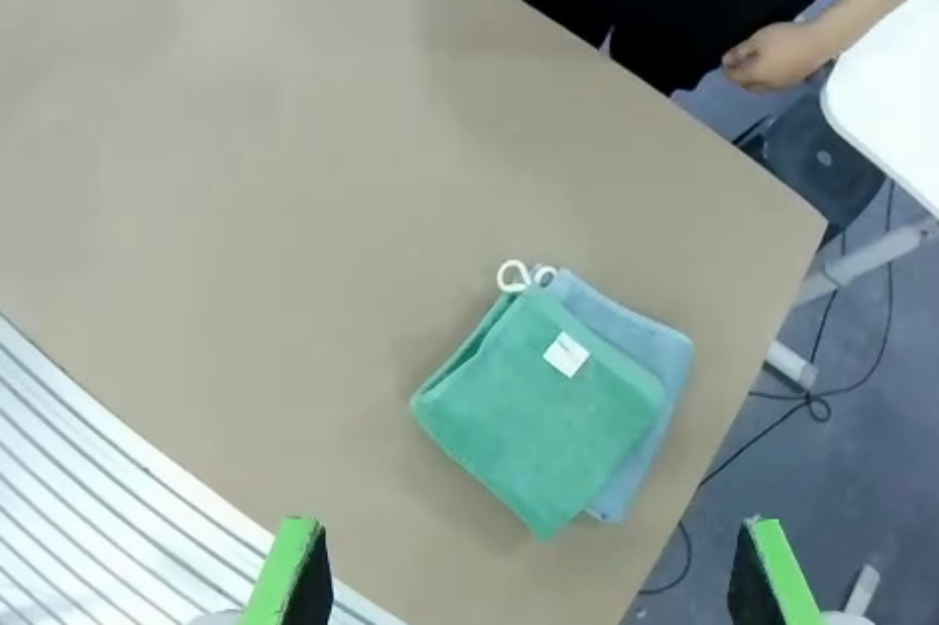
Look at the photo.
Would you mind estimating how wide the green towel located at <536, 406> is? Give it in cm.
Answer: About 16.7 cm
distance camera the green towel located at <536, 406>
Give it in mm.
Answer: About 612 mm
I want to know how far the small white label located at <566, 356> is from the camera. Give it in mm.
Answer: About 637 mm
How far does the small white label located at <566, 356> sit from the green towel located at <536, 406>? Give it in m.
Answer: About 0.055 m
